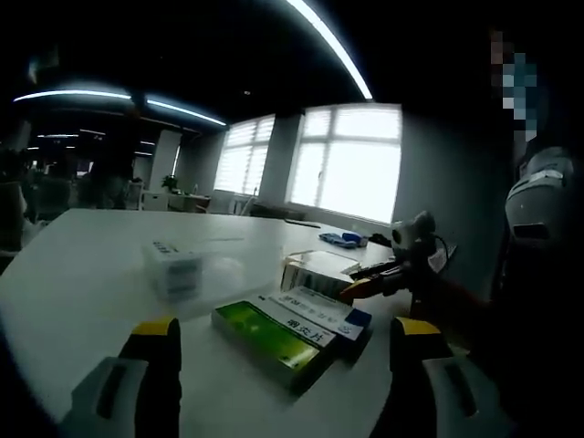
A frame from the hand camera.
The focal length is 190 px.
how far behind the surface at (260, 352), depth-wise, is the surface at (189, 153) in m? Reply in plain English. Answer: The distance from the camera to the surface at (189, 153) minus the distance to the surface at (260, 352) comes out to 5.14 m.
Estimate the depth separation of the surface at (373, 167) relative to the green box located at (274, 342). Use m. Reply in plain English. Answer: Taking the green box located at (274, 342) as the reference, the surface at (373, 167) is farther away by 2.17 m.
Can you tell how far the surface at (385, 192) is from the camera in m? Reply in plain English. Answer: Seen from the camera, the surface at (385, 192) lies at a depth of 2.25 m.
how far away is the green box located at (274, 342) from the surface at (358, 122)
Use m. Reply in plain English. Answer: Between the surface at (358, 122) and the green box located at (274, 342), the distance is 3.05 m.
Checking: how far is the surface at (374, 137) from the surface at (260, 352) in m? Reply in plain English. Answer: A string stretched from the surface at (374, 137) to the surface at (260, 352) would measure 2.86 m.
